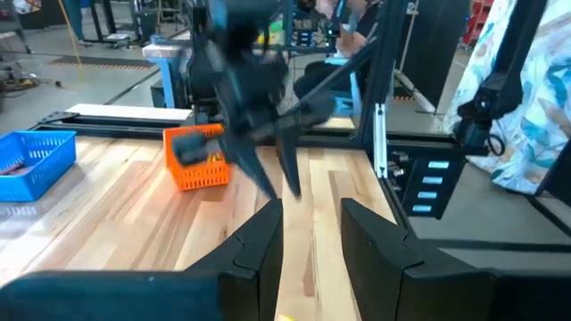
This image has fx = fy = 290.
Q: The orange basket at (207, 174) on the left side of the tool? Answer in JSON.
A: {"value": true}
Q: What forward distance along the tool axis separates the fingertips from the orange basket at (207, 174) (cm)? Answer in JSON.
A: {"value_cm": 36.1}
